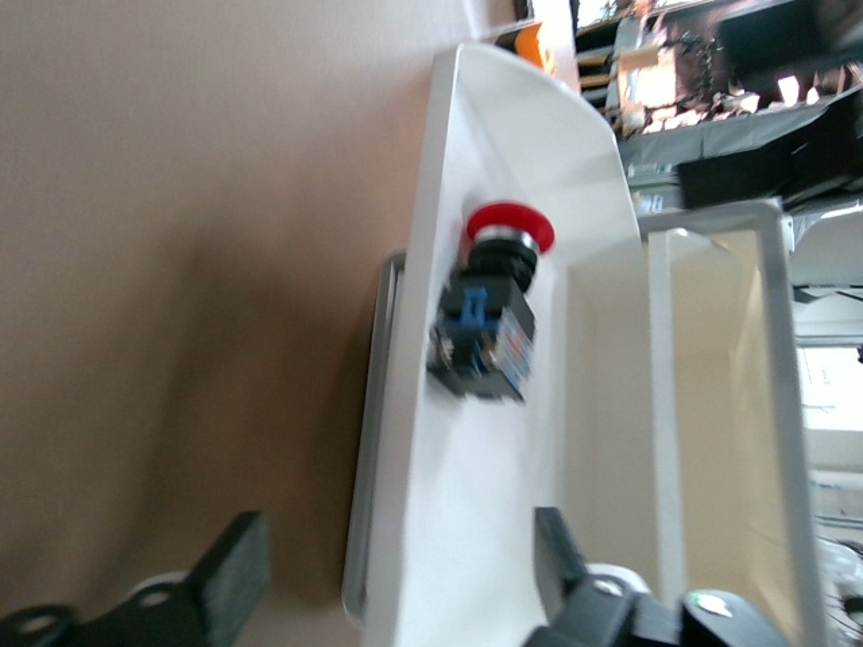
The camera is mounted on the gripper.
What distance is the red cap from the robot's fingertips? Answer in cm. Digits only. 14.0
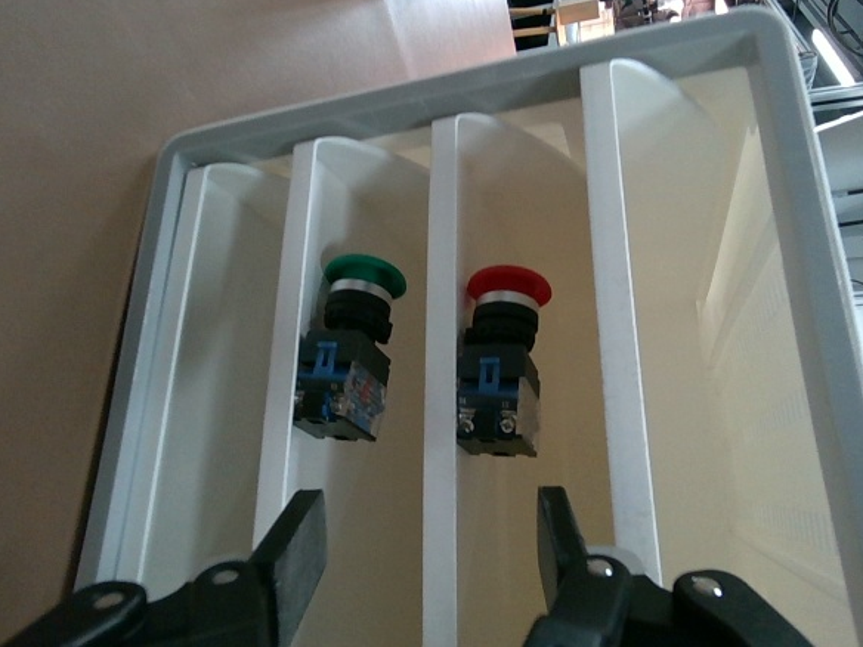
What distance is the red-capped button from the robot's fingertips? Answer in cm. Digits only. 11.5
